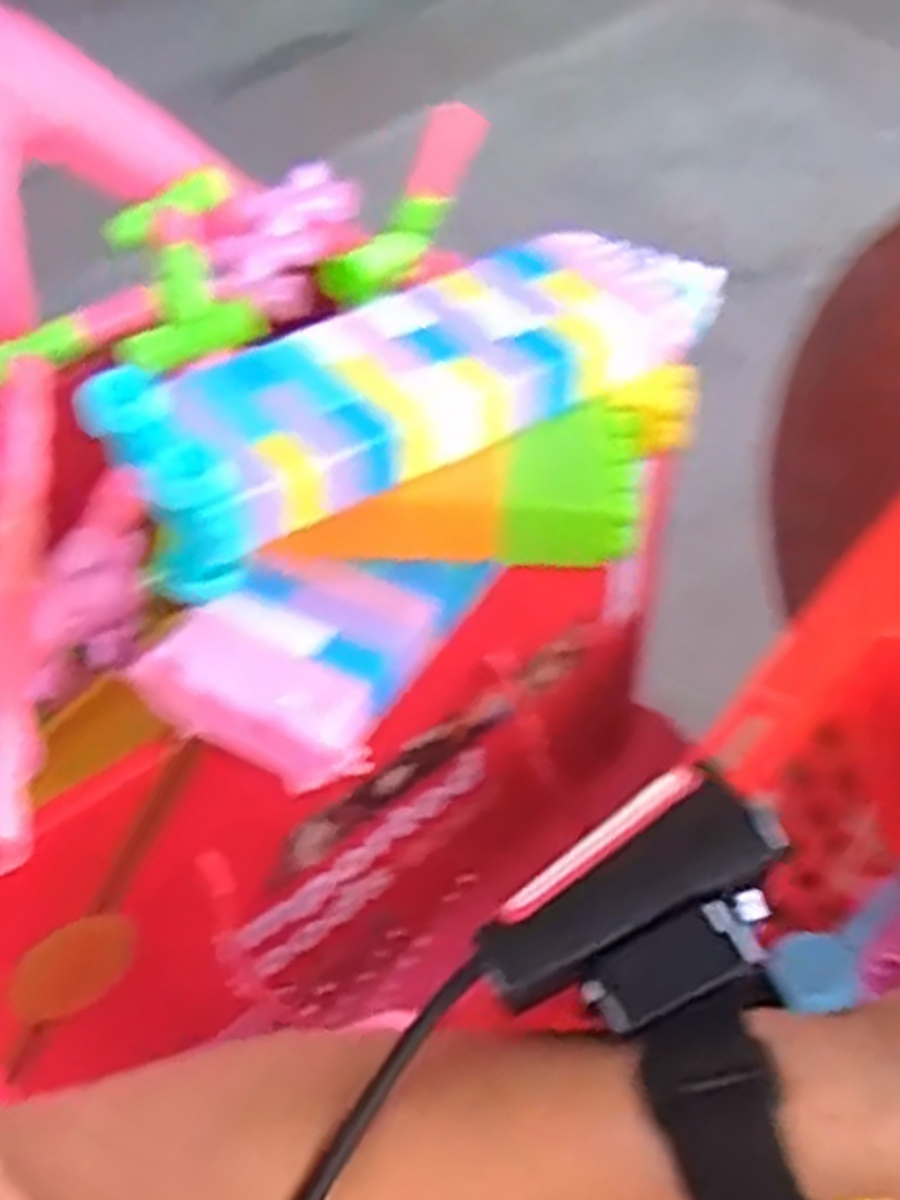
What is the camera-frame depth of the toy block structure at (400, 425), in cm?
43.7
